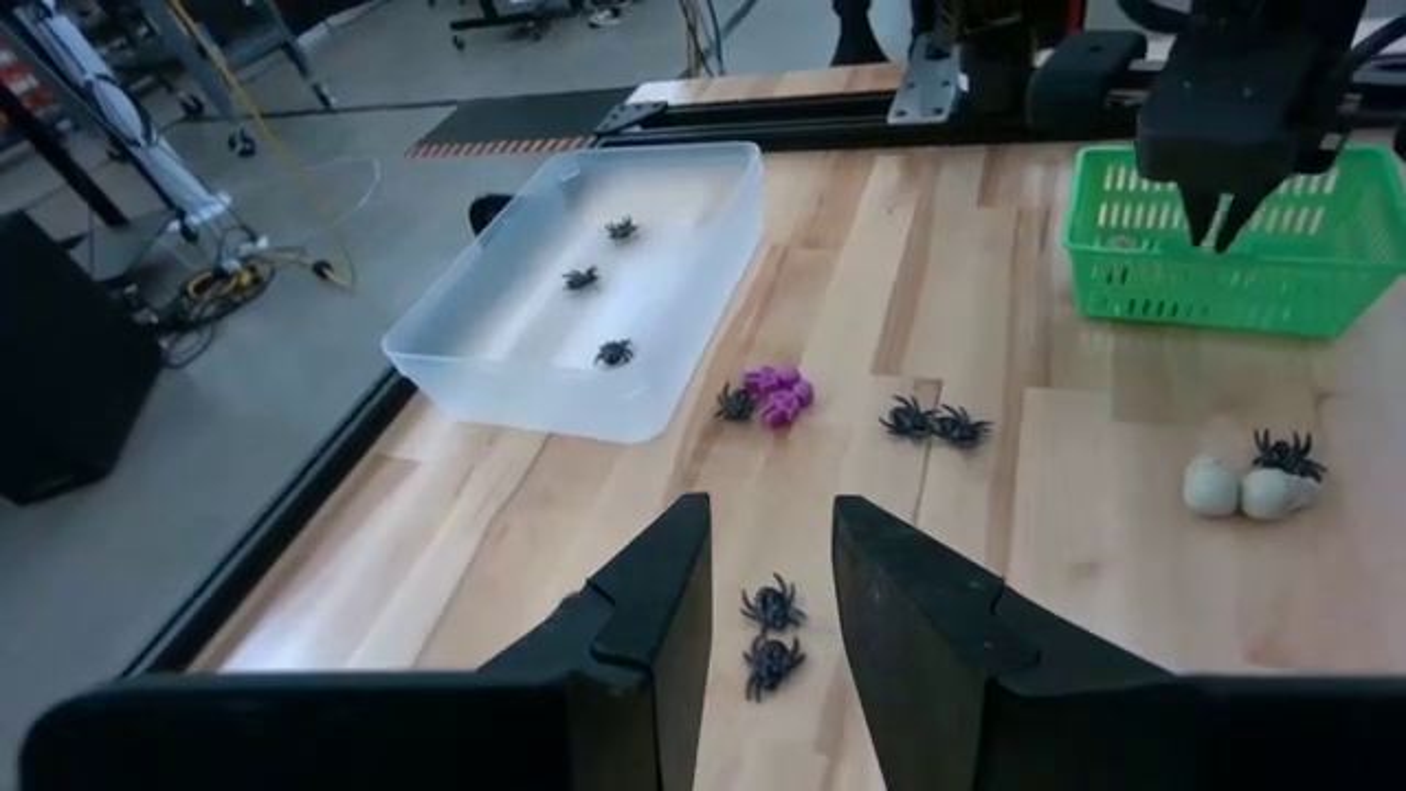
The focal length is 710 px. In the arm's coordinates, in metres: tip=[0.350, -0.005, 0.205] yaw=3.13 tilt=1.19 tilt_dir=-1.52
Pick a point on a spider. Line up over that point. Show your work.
Spider: pixel (1288, 455)
Where the gripper would land: below the picture
Gap right in the picture ~ 0.226 m
Gap up in the picture ~ 0.156 m
Picture right, in the arm's axes = (cos(yaw), sin(yaw)) = (cos(3.13), sin(3.13)) = (-1.000, 0.012)
Picture up, in the arm's axes = (-sin(yaw), cos(yaw)) = (-0.012, -1.000)
Move = gap right * picture right + gap up * picture up = 0.226 * (-1.000, 0.012) + 0.156 * (-0.012, -1.000) = (-0.228, -0.153) m
Target = tip + move = (0.350, -0.005) + (-0.228, -0.153) = (0.122, -0.158) m
Length of the move = sqrt((-0.228)**2 + (-0.153)**2) = 0.275 m
Lined up to begin with (within 0.02 m)? 0.275 >= 0.02, so no
